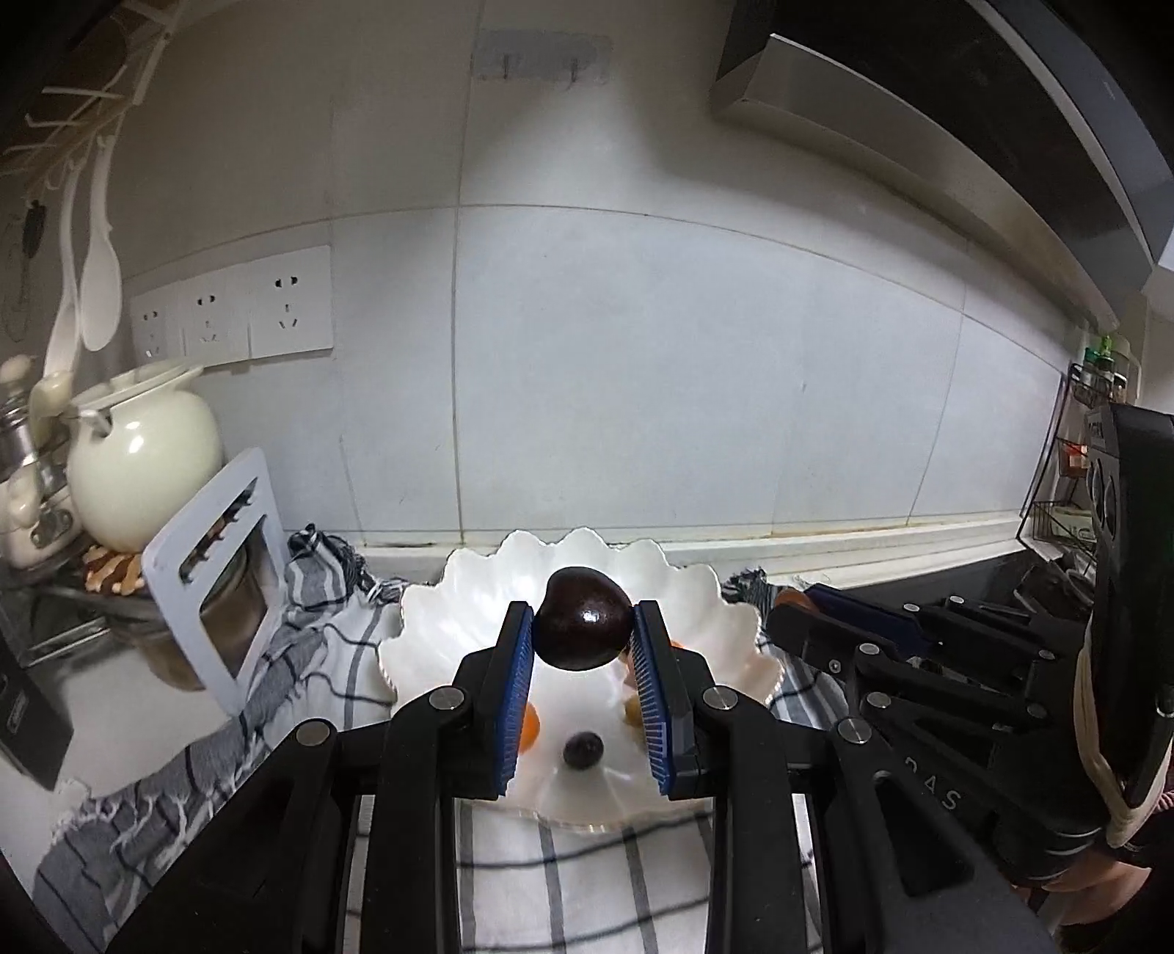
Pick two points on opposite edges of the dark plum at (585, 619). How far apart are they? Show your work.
True size ≈ 2.8 cm
Edges: (567, 670), (602, 573)
Size in the image = √((602 − 567)² + (670 − 573)²) = 103 px
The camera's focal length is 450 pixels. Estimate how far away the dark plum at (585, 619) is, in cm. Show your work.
Distance = focal length × true size ÷ size in the image = 450 × 2.8 ÷ 103 = 12.2 cm
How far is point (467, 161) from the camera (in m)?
0.277
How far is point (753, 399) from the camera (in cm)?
41.3
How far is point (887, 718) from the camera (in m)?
0.084
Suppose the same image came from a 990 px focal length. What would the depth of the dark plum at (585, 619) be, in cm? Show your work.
Distance = focal length × true size ÷ size in the image = 990 × 2.8 ÷ 103 = 26.9 cm
